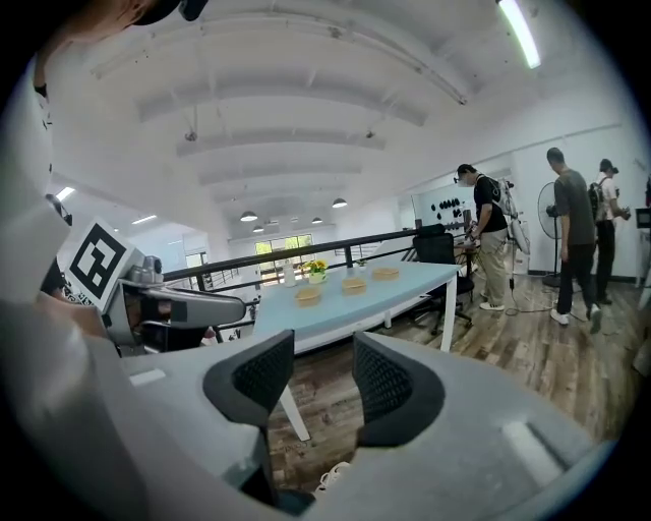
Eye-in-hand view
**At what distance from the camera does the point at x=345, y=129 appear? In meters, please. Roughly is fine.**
3.15 m.

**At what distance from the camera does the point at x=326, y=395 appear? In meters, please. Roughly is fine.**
0.87 m.

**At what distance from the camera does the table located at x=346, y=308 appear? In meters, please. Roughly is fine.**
0.58 m.

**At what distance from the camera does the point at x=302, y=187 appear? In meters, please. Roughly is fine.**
5.51 m.

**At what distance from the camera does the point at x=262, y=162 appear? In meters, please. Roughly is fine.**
3.79 m.

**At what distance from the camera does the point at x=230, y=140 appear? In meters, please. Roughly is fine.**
2.73 m.

